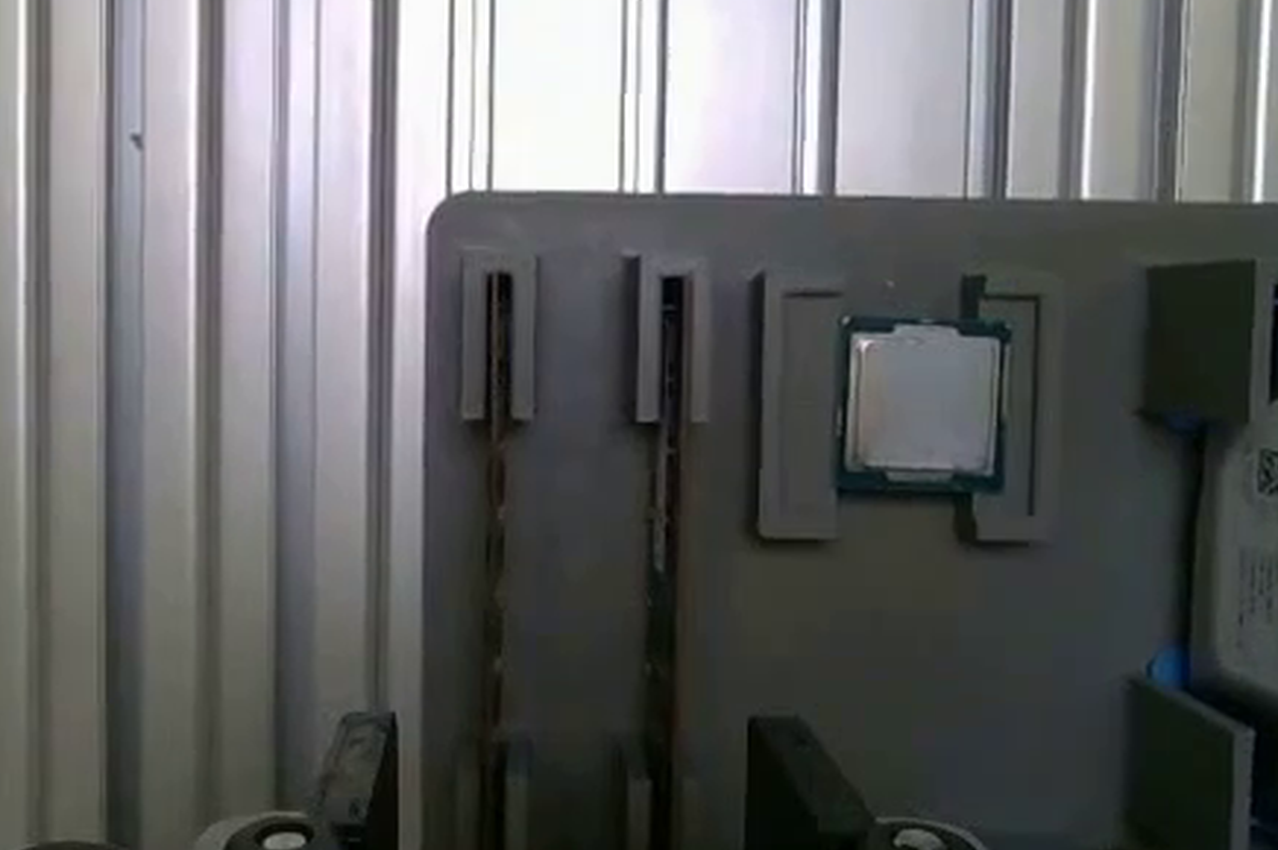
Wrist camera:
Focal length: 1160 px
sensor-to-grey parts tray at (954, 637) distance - 25.8 centimetres
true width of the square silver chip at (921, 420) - 3.3 centimetres
